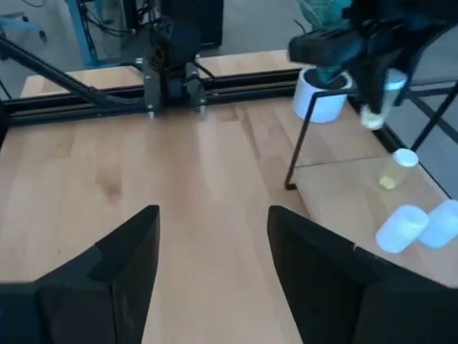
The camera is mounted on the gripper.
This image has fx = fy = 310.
To land on the small yellowish bottle at x=405, y=159, should the white bottle at x=403, y=227 move up or down on screen? Return JSON.
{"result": "up"}
Would moving the white bottle at x=403, y=227 left or right bring it to the horizontal centre of the image? Return JSON.
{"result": "left"}
